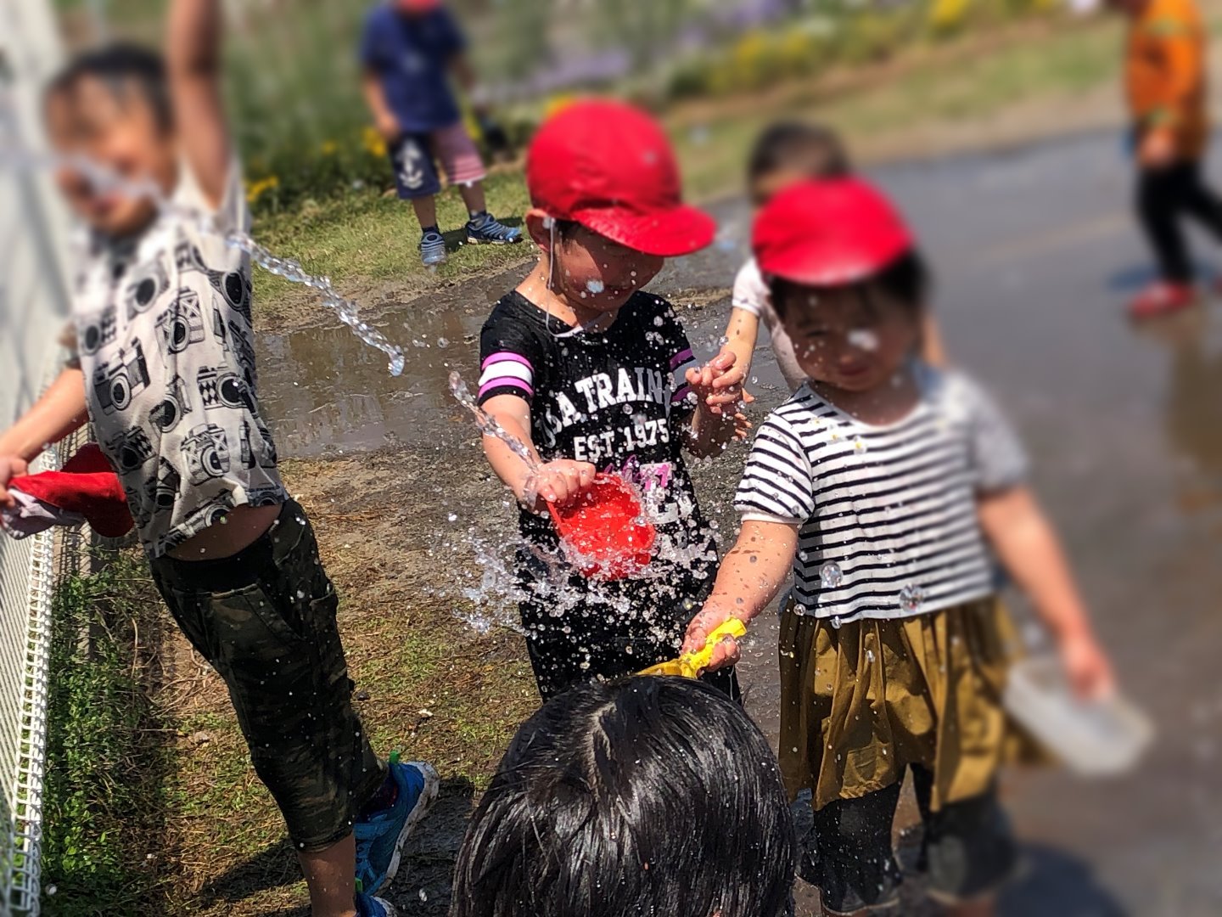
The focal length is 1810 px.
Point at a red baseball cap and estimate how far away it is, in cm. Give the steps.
Pixel: (615, 177)
Endpoints: (541, 126), (708, 244)
Span in the image = sqrt((708 - 541)^2 + (244 - 126)^2) = 204 px
Physical span ≈ 18.3 cm
Depth = focal length * physical span / span in the image = 1810 * 18.3 / 204 = 162.4 cm
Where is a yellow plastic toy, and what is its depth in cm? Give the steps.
Pixel: (700, 655)
Endpoints: (641, 674), (746, 625)
Span in the image = sqrt((746 - 641)^2 + (674 - 625)^2) = 116 px
Physical span ≈ 12.1 cm
Depth = focal length * physical span / span in the image = 1810 * 12.1 / 116 = 188.8 cm
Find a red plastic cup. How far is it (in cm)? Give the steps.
Pixel: (605, 530)
Endpoints: (582, 494), (633, 572)
Span in the image = sqrt((633 - 582)^2 + (572 - 494)^2) = 93 px
Physical span ≈ 10.8 cm
Depth = focal length * physical span / span in the image = 1810 * 10.8 / 93 = 210.2 cm
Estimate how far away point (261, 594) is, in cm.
216.0
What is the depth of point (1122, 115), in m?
1.269
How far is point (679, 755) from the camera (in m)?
1.895
